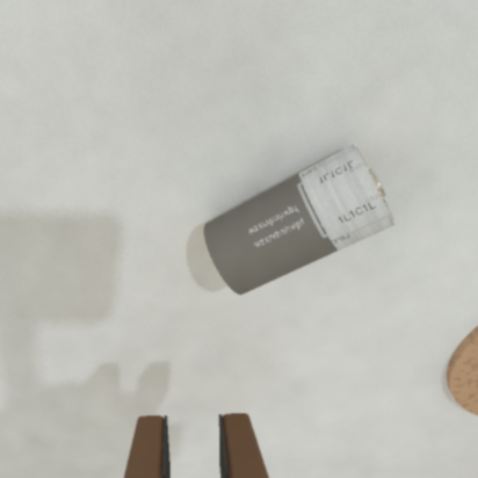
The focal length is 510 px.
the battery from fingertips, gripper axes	right 2.9cm, then up 5.0cm, then forward 3.2cm
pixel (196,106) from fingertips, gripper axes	right 0.0cm, then up 7.9cm, then forward 4.7cm
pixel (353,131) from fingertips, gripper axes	right 4.6cm, then up 7.2cm, then forward 5.0cm
